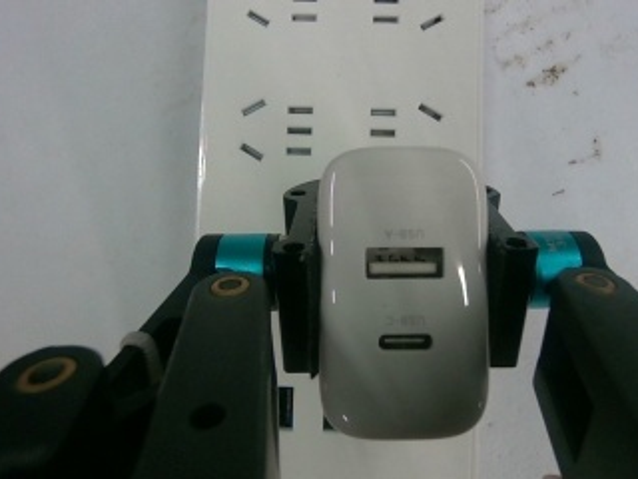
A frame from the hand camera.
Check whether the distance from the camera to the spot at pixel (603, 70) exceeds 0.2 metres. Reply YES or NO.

NO

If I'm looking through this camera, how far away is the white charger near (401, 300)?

About 0.083 metres

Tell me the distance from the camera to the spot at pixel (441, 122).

About 0.128 metres

